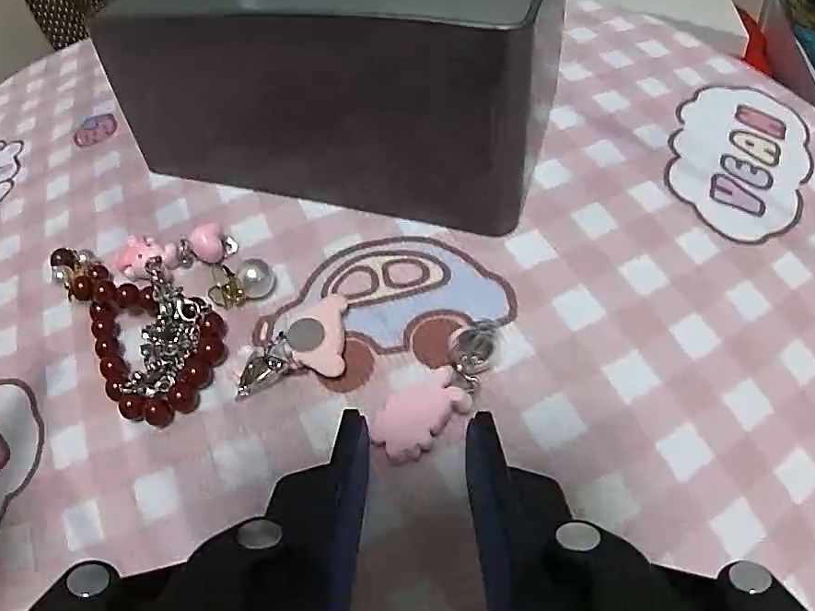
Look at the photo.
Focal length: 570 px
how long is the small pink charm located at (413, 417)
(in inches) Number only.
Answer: 1
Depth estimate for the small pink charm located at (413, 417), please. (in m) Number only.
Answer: 0.13
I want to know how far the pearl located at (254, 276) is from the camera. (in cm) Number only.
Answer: 15
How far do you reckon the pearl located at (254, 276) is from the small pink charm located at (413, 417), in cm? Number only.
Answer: 6
